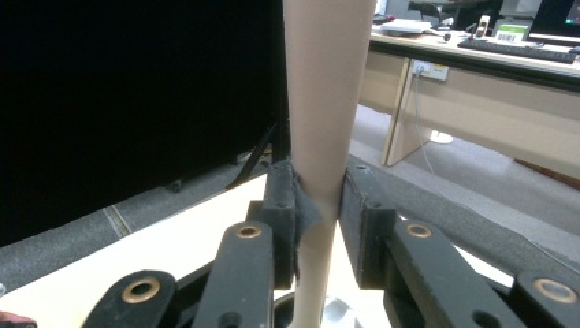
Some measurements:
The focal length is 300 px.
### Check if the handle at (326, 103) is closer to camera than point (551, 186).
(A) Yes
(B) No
(A) Yes

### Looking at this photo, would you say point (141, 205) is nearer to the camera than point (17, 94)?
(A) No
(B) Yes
(A) No

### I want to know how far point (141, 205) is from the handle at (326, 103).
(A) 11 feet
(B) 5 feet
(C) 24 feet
(B) 5 feet

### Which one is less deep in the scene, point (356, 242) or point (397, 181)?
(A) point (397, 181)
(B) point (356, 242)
(B) point (356, 242)

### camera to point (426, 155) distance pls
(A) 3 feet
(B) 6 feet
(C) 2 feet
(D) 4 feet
(B) 6 feet

